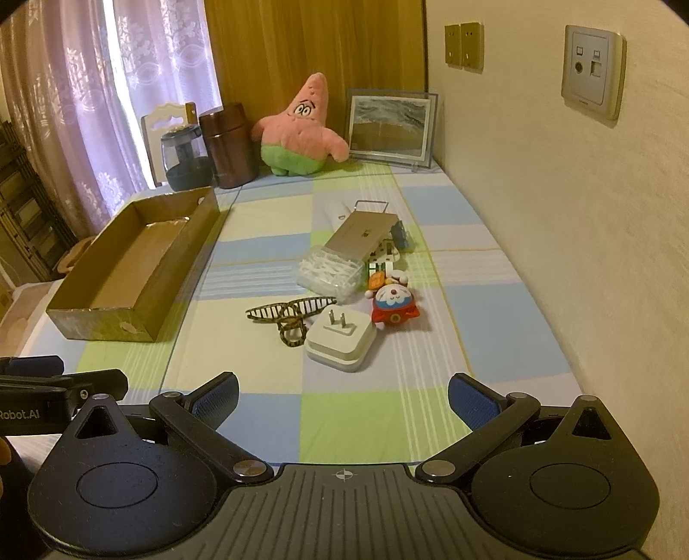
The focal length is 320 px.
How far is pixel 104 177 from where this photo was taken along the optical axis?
146.3cm

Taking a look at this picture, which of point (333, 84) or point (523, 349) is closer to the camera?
point (523, 349)

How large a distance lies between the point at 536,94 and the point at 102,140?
6.659 feet

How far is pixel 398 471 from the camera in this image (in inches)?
2.25

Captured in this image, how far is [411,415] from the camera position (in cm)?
28.1

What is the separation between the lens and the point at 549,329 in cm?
32.9

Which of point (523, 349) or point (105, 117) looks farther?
point (105, 117)

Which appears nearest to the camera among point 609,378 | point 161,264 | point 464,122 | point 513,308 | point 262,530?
point 262,530

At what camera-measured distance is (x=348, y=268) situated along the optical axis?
0.405 metres

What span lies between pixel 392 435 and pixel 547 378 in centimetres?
17.7

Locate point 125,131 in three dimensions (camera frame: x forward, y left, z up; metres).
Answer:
(1.299, 1.201, 0.921)

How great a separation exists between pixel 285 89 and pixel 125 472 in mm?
802

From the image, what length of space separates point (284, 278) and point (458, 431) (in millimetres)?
298

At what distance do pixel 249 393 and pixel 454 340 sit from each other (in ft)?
0.742

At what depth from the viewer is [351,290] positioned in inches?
15.39

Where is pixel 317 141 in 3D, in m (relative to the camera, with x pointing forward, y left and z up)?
(0.627, 0.054, 0.333)

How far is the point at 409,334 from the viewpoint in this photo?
0.350m

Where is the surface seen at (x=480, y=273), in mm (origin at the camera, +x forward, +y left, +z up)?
(411, -187, 33)

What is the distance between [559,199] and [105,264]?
72.8cm

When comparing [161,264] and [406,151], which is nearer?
[161,264]

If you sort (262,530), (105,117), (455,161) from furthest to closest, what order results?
(105,117) → (455,161) → (262,530)

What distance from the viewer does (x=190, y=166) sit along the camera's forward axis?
0.674 metres

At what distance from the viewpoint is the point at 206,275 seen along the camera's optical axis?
0.469 metres
